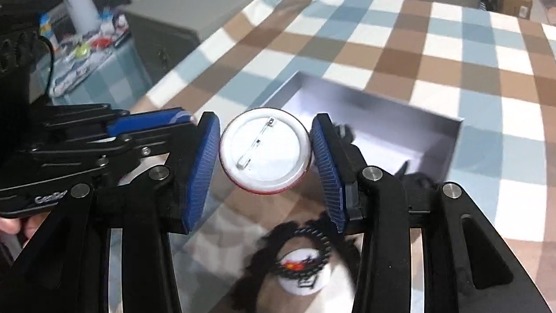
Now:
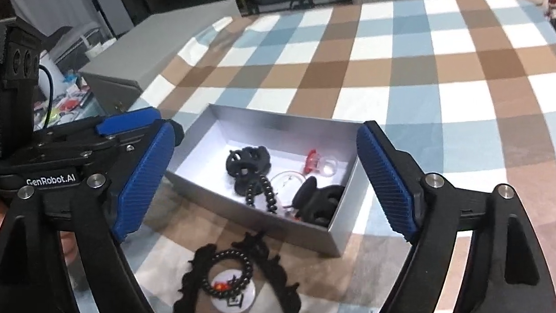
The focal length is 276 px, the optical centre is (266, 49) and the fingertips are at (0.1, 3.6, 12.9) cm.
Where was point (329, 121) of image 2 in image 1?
[415, 110]
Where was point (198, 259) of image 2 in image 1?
[275, 236]
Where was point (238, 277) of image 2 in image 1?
[313, 257]
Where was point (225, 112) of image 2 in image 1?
[309, 82]
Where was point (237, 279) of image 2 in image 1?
[313, 259]
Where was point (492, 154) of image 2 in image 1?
[538, 171]
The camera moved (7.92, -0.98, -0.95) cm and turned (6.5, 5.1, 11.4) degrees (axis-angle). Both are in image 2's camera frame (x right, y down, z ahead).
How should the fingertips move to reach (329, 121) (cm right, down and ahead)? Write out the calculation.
Same point in image 1: (415, 110)
Lens distortion: too large to triangulate
Depth by eye: about 22.3 cm
Right of the camera: about 5.3 cm
Down from the camera: about 6.2 cm
Offset = (right, down, depth) - fingertips = (5.3, 6.2, 22.3) - (0.1, 3.6, 12.9) = (5.2, 2.6, 9.4) cm
Between the fingers? no
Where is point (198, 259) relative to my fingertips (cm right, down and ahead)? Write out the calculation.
Same point in image 1: (275, 236)
Lens distortion: too large to triangulate
Depth by eye: about 17.7 cm
Right of the camera: about -5.8 cm
Down from the camera: about 17.7 cm
Offset = (right, down, depth) - fingertips = (-5.8, 17.7, 17.7) - (0.1, 3.6, 12.9) = (-5.9, 14.1, 4.8) cm
Between the fingers? no
